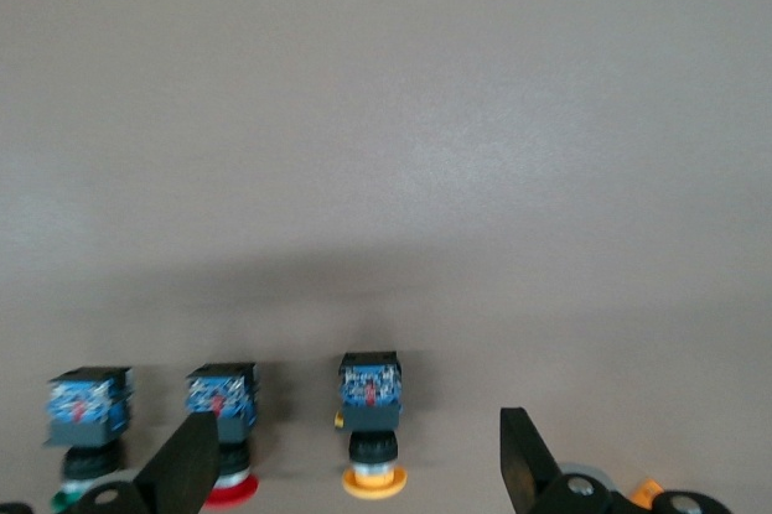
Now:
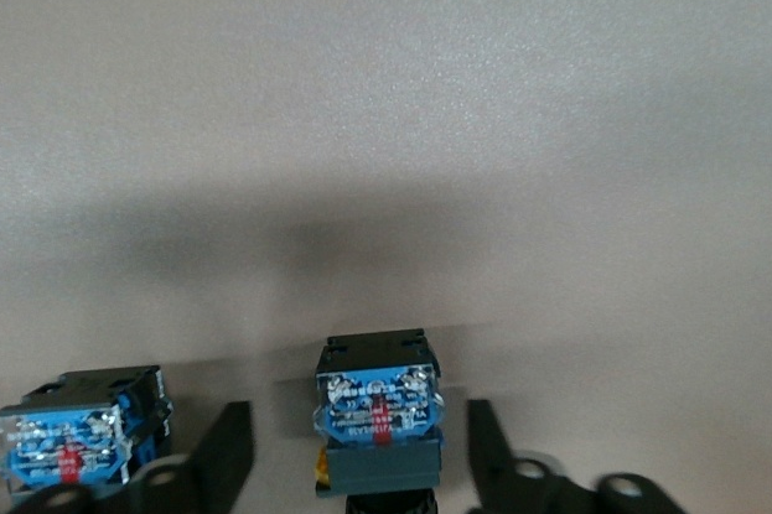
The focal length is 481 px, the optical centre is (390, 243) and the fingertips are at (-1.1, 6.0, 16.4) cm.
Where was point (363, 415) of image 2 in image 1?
[361, 390]
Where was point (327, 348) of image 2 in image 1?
[346, 357]
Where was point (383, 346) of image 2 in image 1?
[373, 357]
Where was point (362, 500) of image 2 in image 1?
[358, 434]
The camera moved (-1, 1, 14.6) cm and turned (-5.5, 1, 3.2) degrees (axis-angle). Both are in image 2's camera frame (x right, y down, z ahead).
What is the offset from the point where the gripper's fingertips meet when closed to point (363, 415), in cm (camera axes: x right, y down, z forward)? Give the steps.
Match in image 1: (361, 390)
Lens distortion: small
With the camera's turn undone = (361, 390) rotated by (5.5, -1, -3.2) degrees = (360, 343)
Shift in y = 343 - 415 = -72 px
Pixels from centre = 343 - 243 = 100 px
Depth = (focal length * move down - pixels from centre * move ahead) / shift = (481 * 1 - 100 * 14.6) / (-72) = (481 - 1460) / (-72) = -979 / (-72) = 13.6 cm
Right of the camera = (x - centre x) * depth / focal length = (363 - 390) * 13.6 / 481 = -0.8 cm
Down from the camera = (y - centre y) * depth / focal length = (415 - 243) * 13.6 / 481 = 4.9 cm
Offset = (right, down, depth) - fingertips = (-0.8, 4.9, 13.6) - (-1.1, 6.0, 16.4) = (0.3, -1.1, -2.8) cm
Would closing now pinch that exact spot? maybe
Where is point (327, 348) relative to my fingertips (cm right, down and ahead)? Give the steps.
Match in image 1: (346, 357)
Lens distortion: small
With the camera's turn undone = (346, 357) rotated by (5.5, -1, -3.2) degrees = (343, 312)
Shift in y = 312 - 348 = -36 px
Pixels from centre = 312 - 243 = 69 px
Depth = (focal length * move down - pixels from centre * move ahead) / shift = (481 * 1 - 69 * 14.6) / (-36) = (481 - 1007.4) / (-36) = -526.4 / (-36) = 14.6 cm
Right of the camera = (x - centre x) * depth / focal length = (327 - 390) * 14.6 / 481 = -1.9 cm
Down from the camera = (y - centre y) * depth / focal length = (348 - 243) * 14.6 / 481 = 3.2 cm
Offset = (right, down, depth) - fingertips = (-1.9, 3.2, 14.6) - (-1.1, 6.0, 16.4) = (-0.8, -2.8, -1.8) cm
Would closing now pinch that exact spot? no
